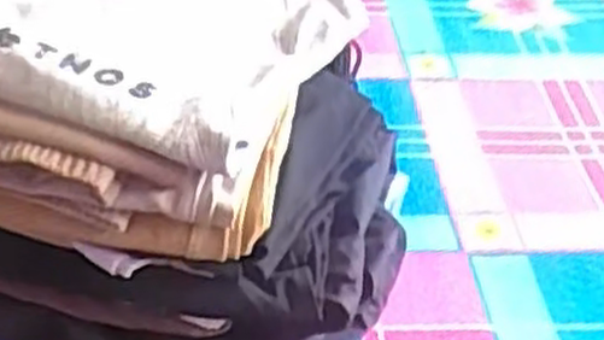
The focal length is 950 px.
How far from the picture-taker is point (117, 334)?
600 millimetres

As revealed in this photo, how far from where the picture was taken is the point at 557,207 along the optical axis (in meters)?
0.806

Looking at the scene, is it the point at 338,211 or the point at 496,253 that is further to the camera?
the point at 496,253

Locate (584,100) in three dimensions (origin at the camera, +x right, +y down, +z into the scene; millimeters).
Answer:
(268, -66, 926)

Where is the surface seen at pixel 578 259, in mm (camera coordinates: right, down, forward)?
(214, 70, 751)

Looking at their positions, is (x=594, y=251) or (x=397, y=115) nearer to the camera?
(x=594, y=251)

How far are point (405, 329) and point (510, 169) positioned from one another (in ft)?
0.770

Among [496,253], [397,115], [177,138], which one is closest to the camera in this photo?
[177,138]

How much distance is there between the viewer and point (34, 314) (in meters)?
0.604

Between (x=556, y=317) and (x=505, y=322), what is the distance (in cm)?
4.1

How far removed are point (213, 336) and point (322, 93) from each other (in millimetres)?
191

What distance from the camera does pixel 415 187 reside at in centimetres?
79.9

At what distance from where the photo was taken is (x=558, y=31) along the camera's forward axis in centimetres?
100.7

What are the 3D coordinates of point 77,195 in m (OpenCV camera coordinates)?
(-0.125, 0.014, 0.521)

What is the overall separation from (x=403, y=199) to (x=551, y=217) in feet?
0.403

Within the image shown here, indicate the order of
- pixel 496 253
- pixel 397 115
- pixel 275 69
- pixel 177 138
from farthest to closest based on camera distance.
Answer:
pixel 397 115 → pixel 496 253 → pixel 275 69 → pixel 177 138

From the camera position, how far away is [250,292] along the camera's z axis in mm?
566

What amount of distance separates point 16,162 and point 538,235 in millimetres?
439

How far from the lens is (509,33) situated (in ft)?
3.292

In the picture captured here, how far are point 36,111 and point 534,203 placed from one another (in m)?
0.454

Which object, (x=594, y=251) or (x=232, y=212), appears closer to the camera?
(x=232, y=212)

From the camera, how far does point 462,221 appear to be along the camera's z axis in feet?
2.556

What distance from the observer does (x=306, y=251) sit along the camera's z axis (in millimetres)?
610
